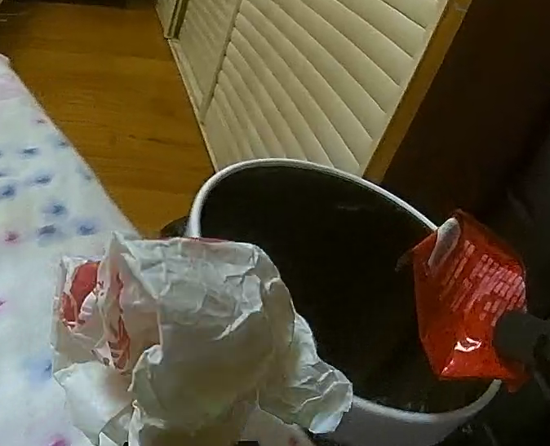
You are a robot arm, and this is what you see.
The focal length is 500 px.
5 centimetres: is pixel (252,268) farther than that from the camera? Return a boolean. True
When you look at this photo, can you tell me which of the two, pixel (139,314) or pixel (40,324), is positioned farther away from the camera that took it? Pixel (40,324)
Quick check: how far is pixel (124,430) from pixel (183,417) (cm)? 1.8 centimetres
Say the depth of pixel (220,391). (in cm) 9.0 centimetres
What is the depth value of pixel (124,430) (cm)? 9.6 centimetres
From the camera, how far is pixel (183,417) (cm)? 8.8 centimetres
